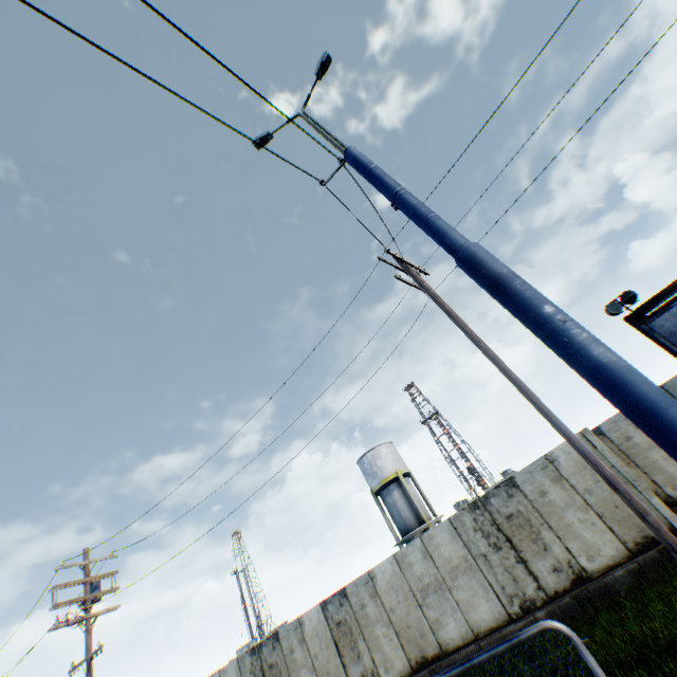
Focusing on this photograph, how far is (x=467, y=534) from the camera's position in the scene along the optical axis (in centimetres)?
1084

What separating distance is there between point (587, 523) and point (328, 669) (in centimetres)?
1010

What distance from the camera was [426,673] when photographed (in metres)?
10.3

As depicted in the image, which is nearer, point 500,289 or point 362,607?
point 500,289

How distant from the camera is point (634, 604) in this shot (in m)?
7.23

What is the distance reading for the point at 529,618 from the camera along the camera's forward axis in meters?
9.41

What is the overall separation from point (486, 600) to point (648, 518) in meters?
6.53

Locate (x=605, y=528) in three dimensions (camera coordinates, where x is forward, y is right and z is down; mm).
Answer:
(9125, 7200, 5119)

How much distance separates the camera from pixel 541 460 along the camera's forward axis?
1034cm

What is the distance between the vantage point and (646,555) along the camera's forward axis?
854cm

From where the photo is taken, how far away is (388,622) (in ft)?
37.1

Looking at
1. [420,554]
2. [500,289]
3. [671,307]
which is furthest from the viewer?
[671,307]

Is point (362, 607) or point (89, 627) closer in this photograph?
point (362, 607)

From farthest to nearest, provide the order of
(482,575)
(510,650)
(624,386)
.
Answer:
(482,575) → (510,650) → (624,386)

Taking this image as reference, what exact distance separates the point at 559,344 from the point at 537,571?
10245 millimetres

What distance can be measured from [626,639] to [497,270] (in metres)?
7.93

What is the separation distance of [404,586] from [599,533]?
613 cm

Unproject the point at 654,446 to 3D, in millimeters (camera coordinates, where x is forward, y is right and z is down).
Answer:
(11445, 10676, 3666)

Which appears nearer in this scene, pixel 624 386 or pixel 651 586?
pixel 624 386

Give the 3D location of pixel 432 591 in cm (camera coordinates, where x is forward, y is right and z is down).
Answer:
(1090, 301, 816)

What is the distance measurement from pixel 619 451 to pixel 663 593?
563 cm

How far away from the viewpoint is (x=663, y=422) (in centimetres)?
230

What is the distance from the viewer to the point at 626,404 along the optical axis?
2.45 meters
